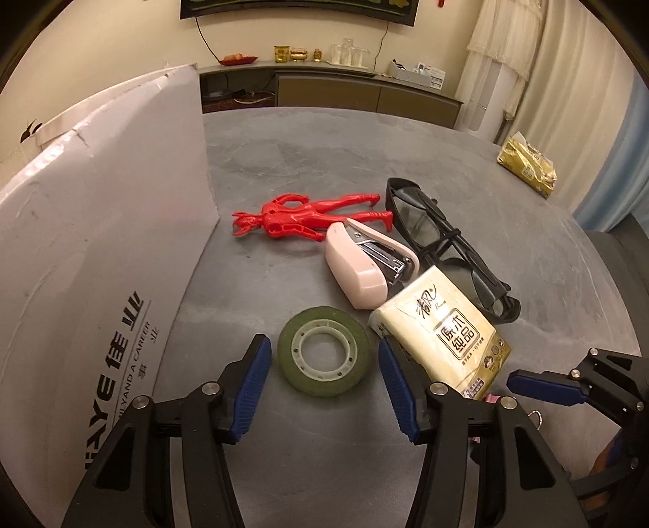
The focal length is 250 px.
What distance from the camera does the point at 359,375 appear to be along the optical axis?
118mm

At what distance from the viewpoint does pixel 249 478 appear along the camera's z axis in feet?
0.284

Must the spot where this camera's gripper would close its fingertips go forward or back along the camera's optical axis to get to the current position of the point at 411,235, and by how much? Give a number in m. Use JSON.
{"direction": "forward", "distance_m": 0.047}

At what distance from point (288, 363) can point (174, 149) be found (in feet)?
0.399

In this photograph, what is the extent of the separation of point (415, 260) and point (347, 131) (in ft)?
0.873

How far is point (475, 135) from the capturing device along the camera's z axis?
4.223ft

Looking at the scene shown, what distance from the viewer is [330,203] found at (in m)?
0.188

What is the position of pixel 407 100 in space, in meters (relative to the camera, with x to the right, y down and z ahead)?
(0.494, -1.032, 1.155)

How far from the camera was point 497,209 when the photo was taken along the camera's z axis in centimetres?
25.1

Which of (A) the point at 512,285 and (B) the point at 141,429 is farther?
(A) the point at 512,285

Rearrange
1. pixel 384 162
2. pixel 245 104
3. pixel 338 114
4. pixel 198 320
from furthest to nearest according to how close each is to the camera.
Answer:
pixel 245 104 → pixel 338 114 → pixel 384 162 → pixel 198 320

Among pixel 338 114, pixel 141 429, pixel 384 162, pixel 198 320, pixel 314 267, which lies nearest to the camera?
pixel 141 429

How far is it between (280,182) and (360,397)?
19.3 centimetres

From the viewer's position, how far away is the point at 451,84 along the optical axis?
1256 millimetres

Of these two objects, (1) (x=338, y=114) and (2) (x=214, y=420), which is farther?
(1) (x=338, y=114)

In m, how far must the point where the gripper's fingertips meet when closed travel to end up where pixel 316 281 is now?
0.042

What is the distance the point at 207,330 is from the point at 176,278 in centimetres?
3.5

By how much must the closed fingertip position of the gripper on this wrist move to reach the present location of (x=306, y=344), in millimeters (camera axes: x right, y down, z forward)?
(-9, 3, 1)

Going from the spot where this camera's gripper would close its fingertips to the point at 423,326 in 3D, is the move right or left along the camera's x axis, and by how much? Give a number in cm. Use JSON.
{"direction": "right", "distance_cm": 5.1}

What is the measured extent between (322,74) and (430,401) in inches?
57.66

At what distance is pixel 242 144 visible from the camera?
10.60 inches

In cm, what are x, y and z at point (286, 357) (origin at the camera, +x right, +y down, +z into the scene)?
(-1.9, 4.2, 11.9)

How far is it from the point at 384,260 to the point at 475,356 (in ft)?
0.255

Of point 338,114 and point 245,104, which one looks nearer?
point 338,114

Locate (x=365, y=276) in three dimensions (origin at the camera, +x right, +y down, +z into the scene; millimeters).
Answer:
(23, 1, 135)

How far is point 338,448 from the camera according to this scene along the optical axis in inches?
3.99

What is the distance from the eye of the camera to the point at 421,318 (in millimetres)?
120
